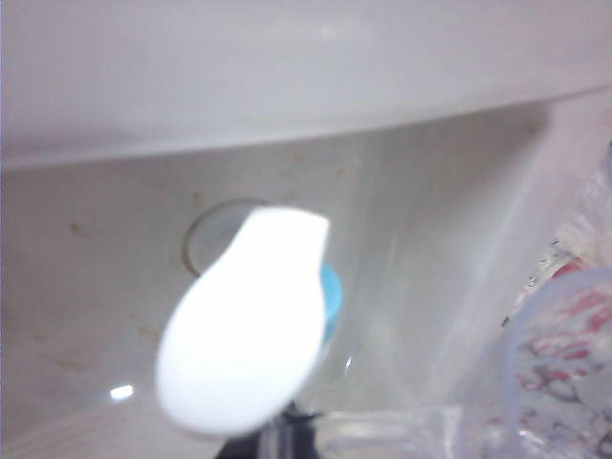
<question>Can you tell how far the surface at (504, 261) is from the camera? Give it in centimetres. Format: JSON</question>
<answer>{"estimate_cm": 12.8}</answer>
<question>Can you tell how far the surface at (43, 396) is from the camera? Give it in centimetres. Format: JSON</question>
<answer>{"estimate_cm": 14.6}</answer>
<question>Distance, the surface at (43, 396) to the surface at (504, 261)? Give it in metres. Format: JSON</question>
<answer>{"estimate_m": 0.155}</answer>
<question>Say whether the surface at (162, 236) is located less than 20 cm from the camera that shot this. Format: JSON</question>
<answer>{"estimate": true}</answer>
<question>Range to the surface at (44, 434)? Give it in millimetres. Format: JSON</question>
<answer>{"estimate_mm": 159}</answer>
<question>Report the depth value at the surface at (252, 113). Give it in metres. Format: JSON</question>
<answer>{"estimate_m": 0.064}</answer>
